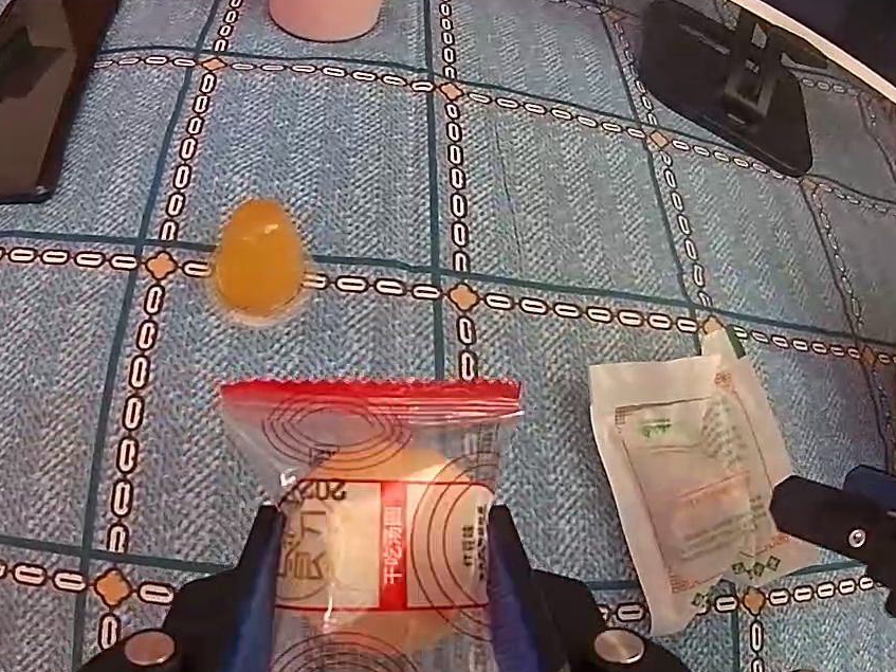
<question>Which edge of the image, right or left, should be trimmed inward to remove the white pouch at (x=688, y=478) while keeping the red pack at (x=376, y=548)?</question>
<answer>right</answer>
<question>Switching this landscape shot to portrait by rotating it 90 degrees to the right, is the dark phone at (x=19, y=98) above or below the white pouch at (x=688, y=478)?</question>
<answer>above</answer>
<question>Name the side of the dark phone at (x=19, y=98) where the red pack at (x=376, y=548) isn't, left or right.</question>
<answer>left</answer>
